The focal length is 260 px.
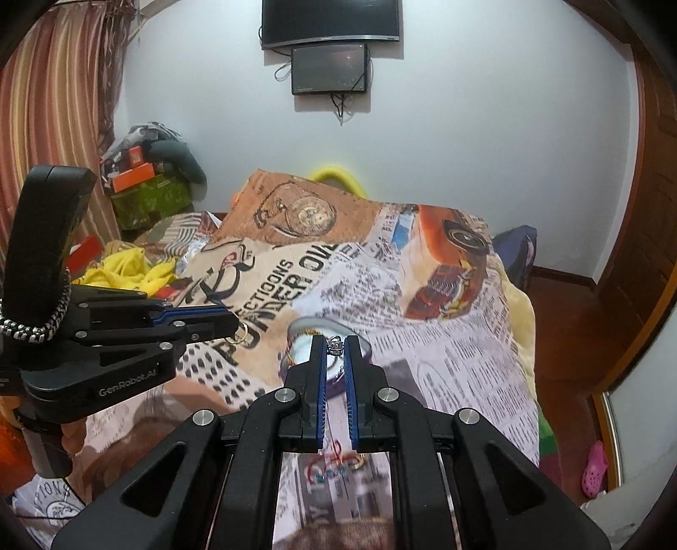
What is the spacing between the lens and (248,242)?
58.8cm

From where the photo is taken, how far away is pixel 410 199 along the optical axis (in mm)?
1384

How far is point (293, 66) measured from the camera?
1.008m

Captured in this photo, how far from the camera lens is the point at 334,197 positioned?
0.781m

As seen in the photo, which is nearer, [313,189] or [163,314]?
[163,314]

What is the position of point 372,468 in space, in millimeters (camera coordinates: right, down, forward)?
(37, 164, 183)

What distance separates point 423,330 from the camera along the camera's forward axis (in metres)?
0.333

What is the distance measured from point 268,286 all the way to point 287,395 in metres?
0.336

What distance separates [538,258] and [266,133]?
75.48 inches

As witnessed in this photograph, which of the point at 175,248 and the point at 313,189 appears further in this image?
the point at 175,248

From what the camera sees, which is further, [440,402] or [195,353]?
[195,353]

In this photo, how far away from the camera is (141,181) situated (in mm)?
1166

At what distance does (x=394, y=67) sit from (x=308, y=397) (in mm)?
1469

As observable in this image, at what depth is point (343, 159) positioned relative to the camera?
1.341 metres

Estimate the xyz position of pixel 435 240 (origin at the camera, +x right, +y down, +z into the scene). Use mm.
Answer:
(266, -99, 620)

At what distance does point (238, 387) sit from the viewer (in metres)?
0.258

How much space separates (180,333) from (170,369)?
26mm
